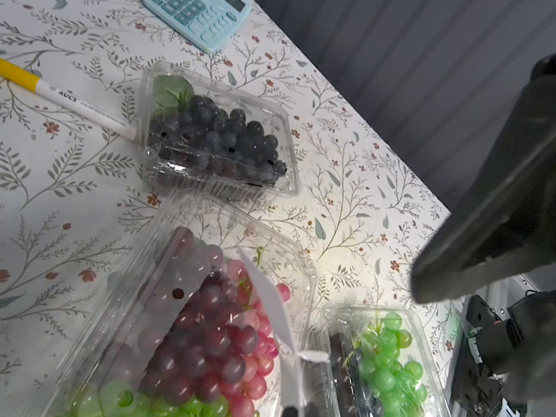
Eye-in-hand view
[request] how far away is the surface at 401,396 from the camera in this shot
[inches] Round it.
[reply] About 12 inches.
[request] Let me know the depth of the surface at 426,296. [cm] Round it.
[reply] About 9 centimetres.
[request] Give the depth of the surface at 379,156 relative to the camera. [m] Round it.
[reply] About 0.63 metres.
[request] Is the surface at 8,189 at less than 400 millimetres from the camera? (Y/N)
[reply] Y.
